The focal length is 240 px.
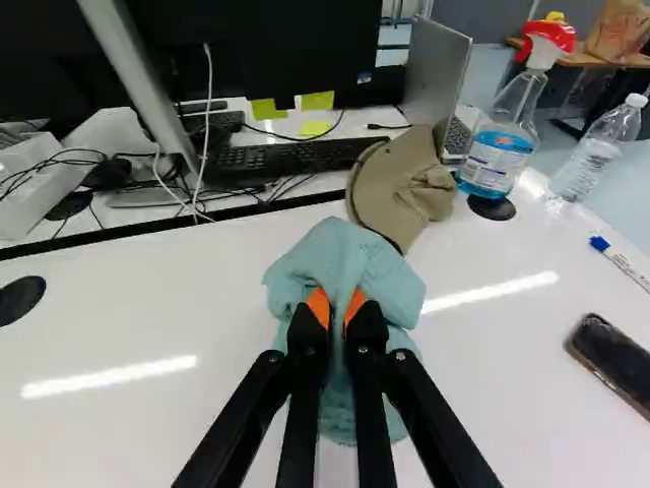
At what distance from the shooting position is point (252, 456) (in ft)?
0.334

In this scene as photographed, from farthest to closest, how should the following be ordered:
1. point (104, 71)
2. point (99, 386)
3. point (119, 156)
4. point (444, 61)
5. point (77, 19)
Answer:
point (119, 156) → point (444, 61) → point (104, 71) → point (77, 19) → point (99, 386)

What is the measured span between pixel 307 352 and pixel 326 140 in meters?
0.565

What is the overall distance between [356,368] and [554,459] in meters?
0.286

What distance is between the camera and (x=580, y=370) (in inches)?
11.29

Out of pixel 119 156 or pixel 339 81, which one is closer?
pixel 339 81

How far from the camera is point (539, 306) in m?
0.341

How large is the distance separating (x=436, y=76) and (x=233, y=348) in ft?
2.062

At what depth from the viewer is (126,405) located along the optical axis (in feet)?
0.865

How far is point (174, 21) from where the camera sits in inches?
13.70

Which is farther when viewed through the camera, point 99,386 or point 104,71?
point 104,71

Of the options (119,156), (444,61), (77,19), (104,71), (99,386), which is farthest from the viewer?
(119,156)

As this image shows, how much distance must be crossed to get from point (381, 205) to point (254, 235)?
9.40 inches

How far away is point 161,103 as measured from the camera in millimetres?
368

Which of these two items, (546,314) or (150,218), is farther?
(150,218)

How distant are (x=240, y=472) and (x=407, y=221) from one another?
14.91 inches

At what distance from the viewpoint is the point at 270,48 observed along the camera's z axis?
16.24 inches

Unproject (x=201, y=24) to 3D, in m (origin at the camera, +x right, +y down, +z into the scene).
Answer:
(-0.203, -0.350, 0.361)

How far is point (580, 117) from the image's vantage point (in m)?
2.426

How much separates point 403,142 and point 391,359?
1.704 ft

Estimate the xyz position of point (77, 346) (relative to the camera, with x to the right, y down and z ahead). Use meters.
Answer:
(-0.332, 0.121, 0.303)

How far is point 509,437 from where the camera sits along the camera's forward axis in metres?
0.246

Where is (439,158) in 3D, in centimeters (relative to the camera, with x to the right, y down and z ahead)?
(23.3, -21.1, 53.4)
